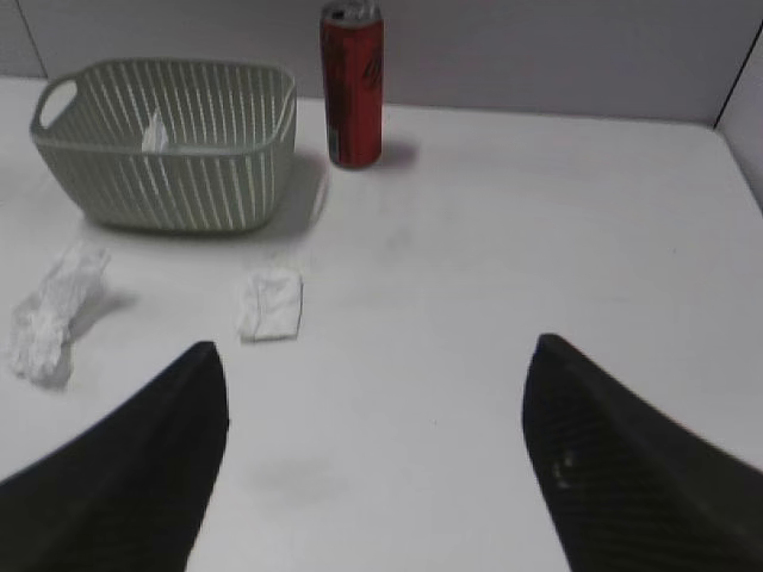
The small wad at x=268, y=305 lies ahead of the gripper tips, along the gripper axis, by 30.7 cm.
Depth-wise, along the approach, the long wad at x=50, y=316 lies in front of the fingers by 28.3 cm.
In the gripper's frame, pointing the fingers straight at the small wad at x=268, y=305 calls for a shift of 8.1 cm to the left and 14.6 cm down.
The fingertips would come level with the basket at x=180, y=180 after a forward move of 35.5 cm.
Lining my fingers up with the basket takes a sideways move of 15.0 cm to the left.
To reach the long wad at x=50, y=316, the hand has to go left.
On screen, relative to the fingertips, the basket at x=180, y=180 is higher.
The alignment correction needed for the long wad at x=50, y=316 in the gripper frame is 23.5 cm to the left and 14.0 cm down.
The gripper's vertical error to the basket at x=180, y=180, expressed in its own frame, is 5.9 cm down.
